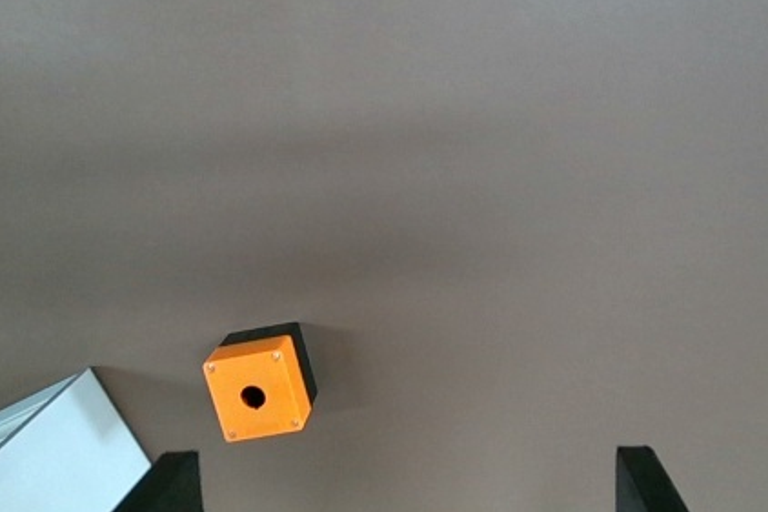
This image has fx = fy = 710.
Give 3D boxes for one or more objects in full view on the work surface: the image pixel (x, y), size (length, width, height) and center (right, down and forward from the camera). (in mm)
orange and black box: [261, 381]; [85, 82, 63]; [-104, 106, 659] mm

